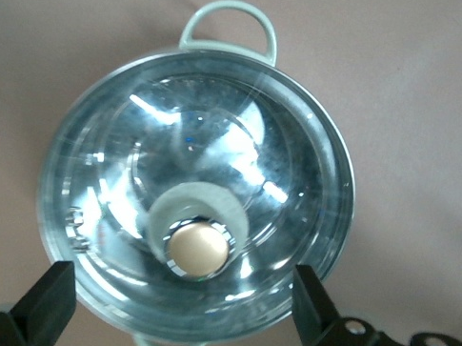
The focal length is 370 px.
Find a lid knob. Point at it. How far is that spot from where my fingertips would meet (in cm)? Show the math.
Where the fingertips would meet: at (184, 283), depth ≈ 16.4 cm
Lid knob: at (196, 249), depth ≈ 21.9 cm
Forward = object depth − fingertip depth = 21.9 − 16.4 = 5.5 cm
Right of the fingertips ≈ 0.4 cm
Down from the fingertips ≈ 0.0 cm
Straight-line distance = √(forward² + right² + down²) = √(5.5² + 0.4² + 0.0²) = 5.5 cm
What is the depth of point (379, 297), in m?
0.464
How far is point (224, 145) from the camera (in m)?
0.373
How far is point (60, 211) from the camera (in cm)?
28.0
